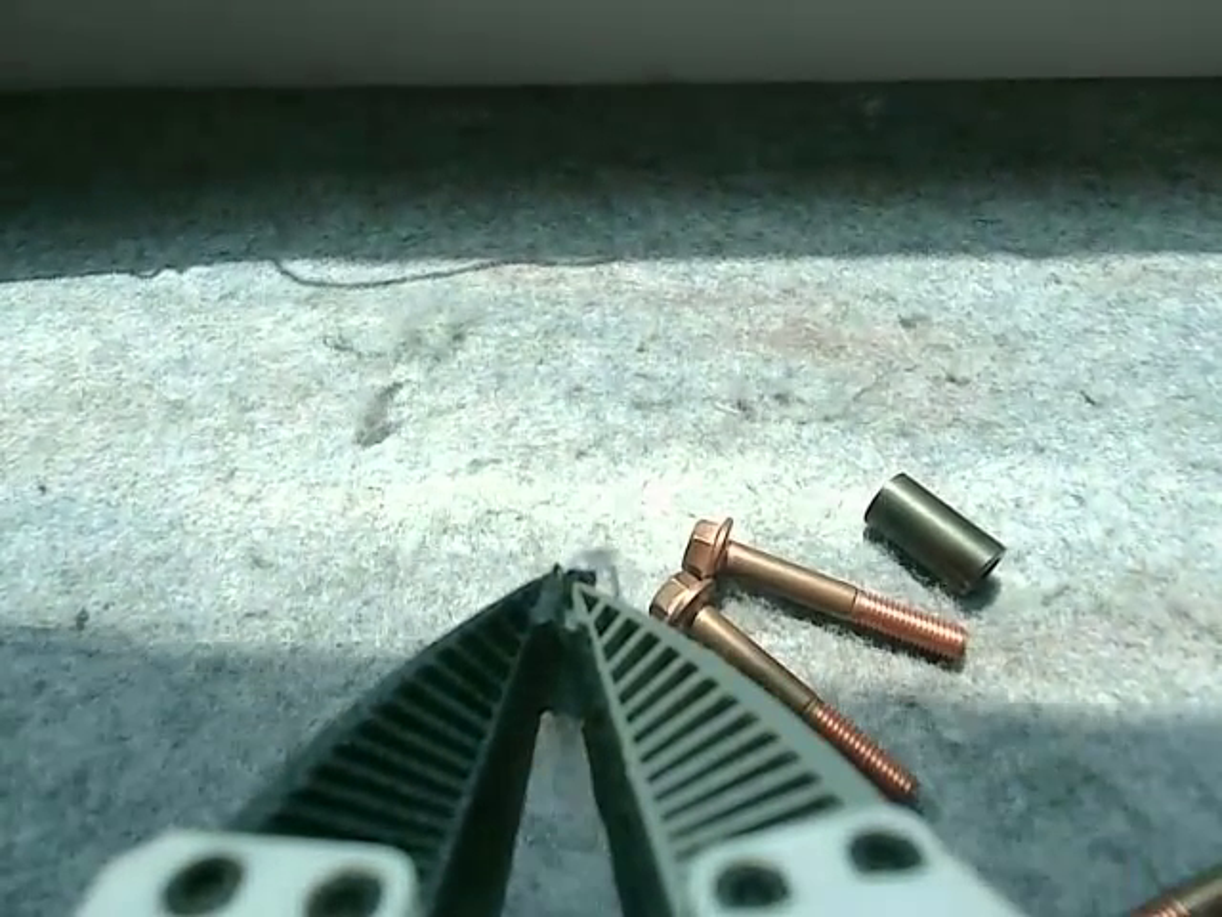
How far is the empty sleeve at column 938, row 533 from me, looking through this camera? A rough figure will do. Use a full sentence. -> The camera sees the empty sleeve at column 938, row 533 at a depth of 23 centimeters.
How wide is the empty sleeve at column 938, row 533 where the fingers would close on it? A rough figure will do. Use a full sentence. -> The empty sleeve at column 938, row 533 is roughly 2 centimeters across.
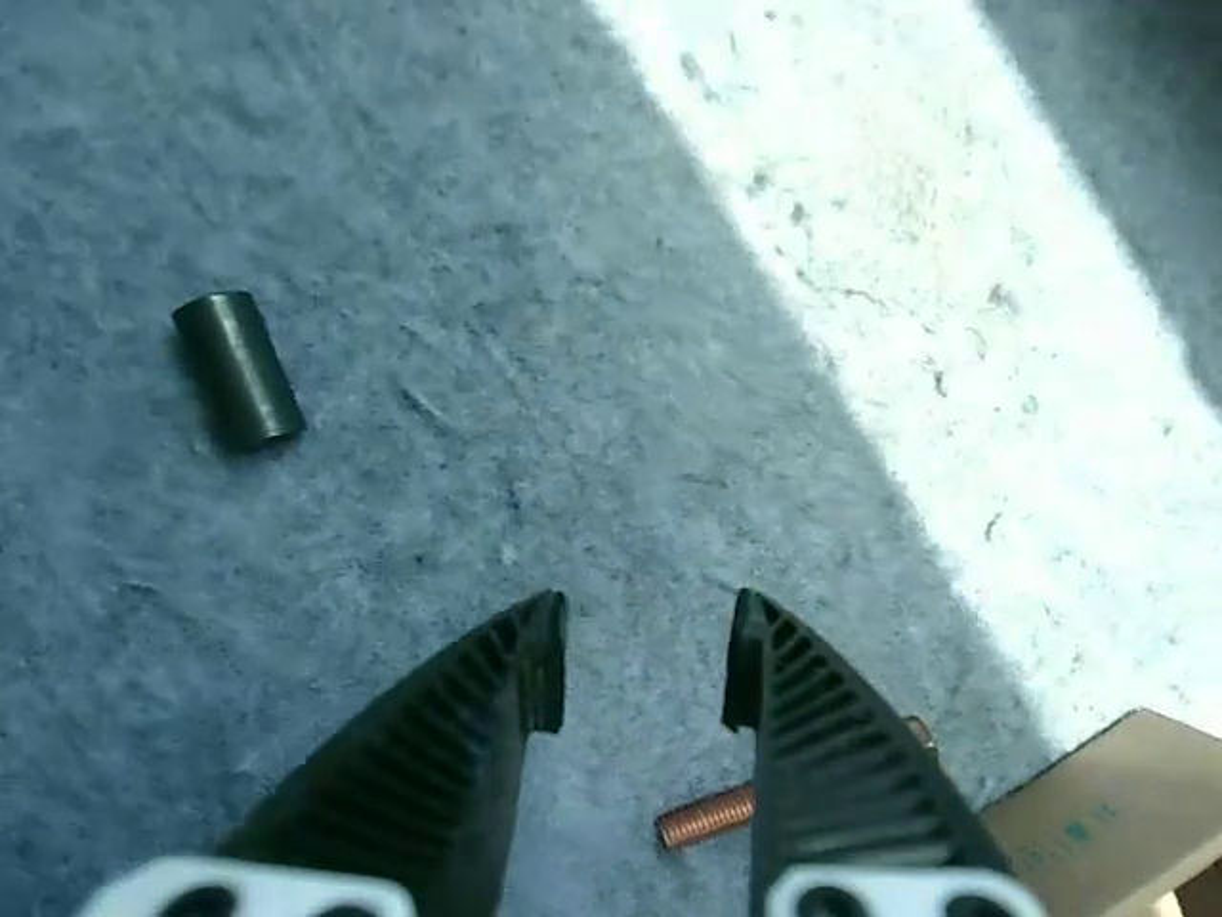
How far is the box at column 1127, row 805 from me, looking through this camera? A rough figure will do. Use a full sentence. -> The camera sees the box at column 1127, row 805 at a depth of 22 centimeters.
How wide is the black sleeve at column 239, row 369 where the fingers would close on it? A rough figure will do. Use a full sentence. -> The black sleeve at column 239, row 369 is roughly 2 centimeters across.
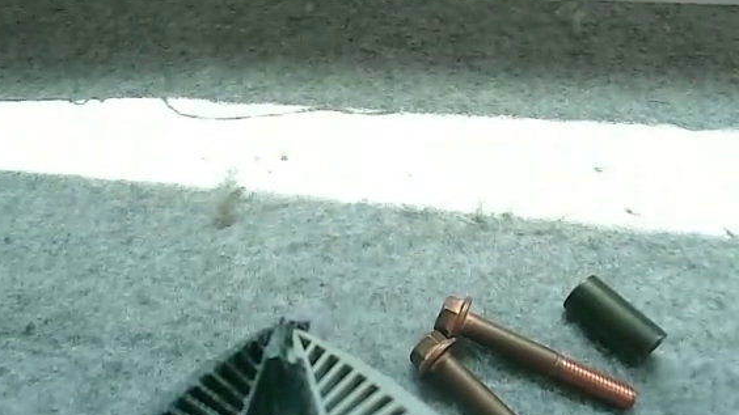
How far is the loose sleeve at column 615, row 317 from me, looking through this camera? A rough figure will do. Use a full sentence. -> The camera sees the loose sleeve at column 615, row 317 at a depth of 23 centimeters.
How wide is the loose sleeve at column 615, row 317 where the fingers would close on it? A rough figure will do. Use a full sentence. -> The loose sleeve at column 615, row 317 is roughly 2 centimeters across.
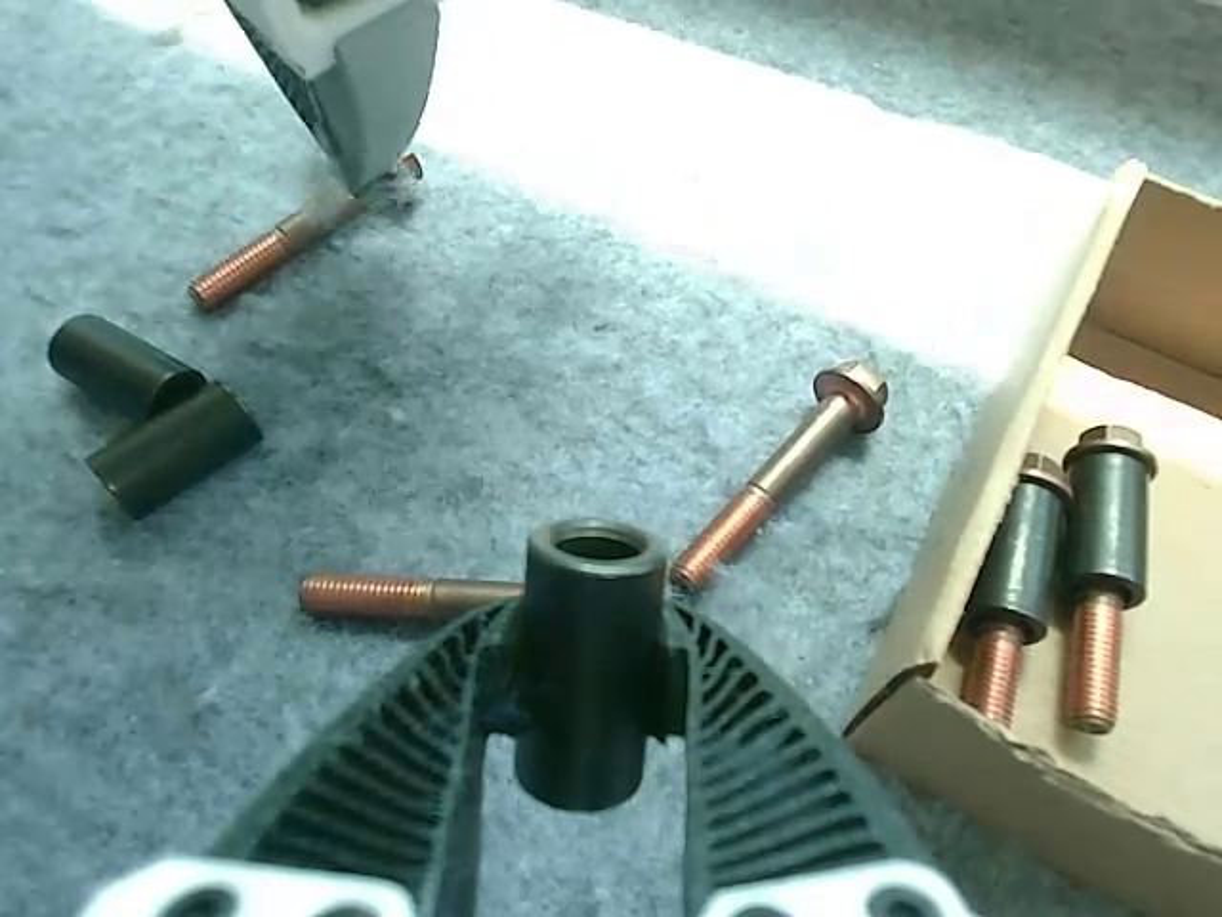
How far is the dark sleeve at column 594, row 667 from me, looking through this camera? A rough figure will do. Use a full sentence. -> The camera sees the dark sleeve at column 594, row 667 at a depth of 11 centimeters.
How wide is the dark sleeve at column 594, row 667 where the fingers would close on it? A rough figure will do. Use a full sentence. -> The dark sleeve at column 594, row 667 is roughly 2 centimeters across.
